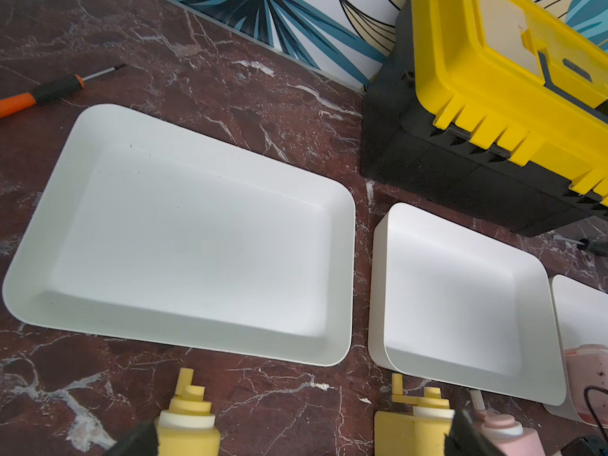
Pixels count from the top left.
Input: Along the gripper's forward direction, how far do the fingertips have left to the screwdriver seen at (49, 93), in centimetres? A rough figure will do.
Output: 26 cm
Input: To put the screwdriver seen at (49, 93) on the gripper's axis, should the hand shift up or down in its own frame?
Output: up
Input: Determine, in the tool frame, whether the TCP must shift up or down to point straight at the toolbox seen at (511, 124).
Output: up
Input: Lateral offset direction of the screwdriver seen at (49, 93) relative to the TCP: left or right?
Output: left
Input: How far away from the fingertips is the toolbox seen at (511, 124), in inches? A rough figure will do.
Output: 13 in
